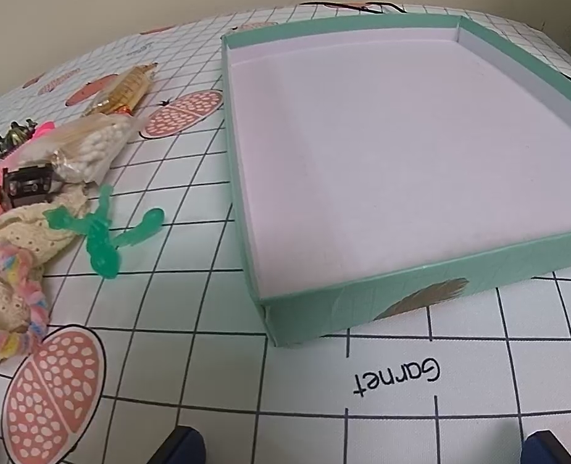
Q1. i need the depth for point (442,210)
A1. 16.0 cm, roughly.

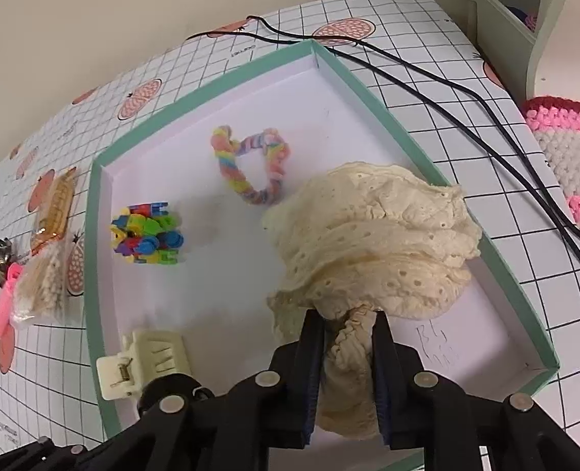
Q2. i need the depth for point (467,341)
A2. 13.1 cm, roughly.

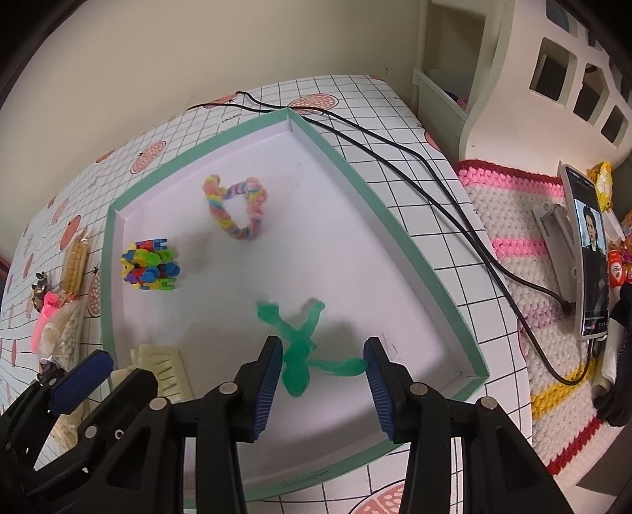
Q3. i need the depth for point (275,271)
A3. 16.6 cm, roughly.

